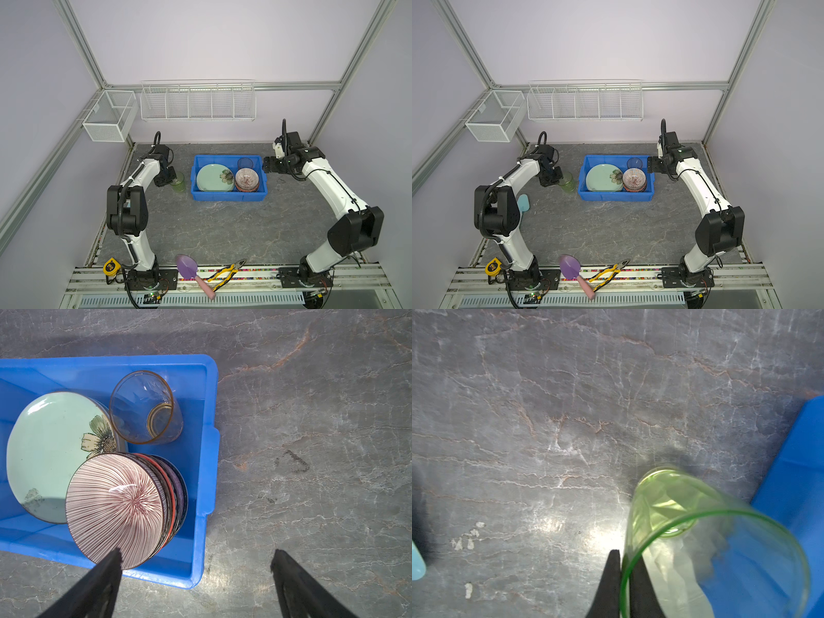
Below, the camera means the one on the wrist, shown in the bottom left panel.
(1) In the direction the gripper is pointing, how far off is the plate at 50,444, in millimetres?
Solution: ~221 mm
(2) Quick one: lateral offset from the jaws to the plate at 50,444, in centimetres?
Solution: 24.6 cm to the left
